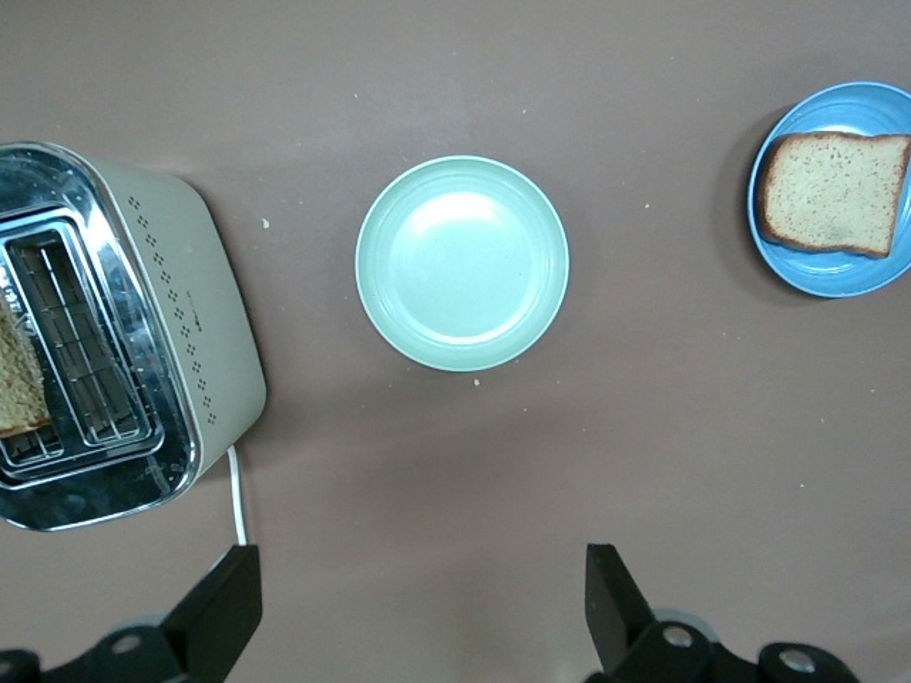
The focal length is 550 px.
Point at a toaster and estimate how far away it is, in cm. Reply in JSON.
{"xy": [214, 327], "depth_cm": 43.7}
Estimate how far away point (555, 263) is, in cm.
52.3
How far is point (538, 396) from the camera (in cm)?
56.4
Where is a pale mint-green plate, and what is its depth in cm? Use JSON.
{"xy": [463, 263], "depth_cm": 53.0}
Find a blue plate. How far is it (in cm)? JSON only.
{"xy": [839, 278], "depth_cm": 54.2}
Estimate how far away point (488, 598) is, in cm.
60.4
